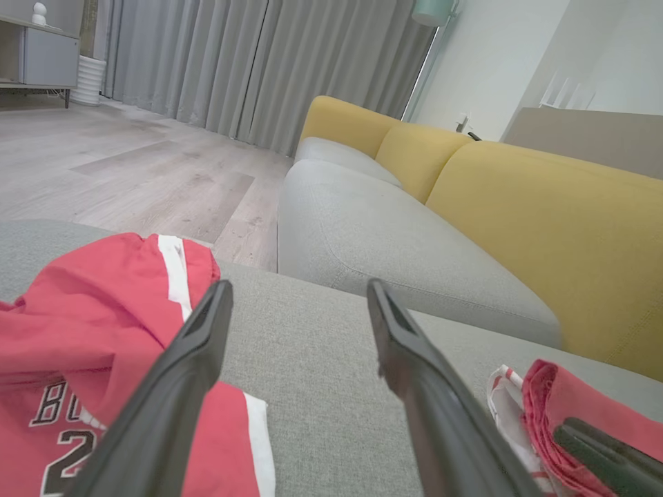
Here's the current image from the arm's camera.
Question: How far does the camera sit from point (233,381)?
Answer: 0.7 ft from the camera.

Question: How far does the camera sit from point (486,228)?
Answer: 3.9 ft from the camera.

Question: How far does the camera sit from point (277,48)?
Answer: 10.7 ft from the camera.

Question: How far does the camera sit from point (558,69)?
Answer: 5.7 ft from the camera.

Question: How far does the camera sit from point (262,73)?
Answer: 10.9 ft from the camera.

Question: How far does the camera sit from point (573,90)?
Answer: 5.7 ft from the camera.

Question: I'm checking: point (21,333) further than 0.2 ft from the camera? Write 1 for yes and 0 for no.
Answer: 1

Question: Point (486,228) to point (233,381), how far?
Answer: About 3.8 ft, straight-line.

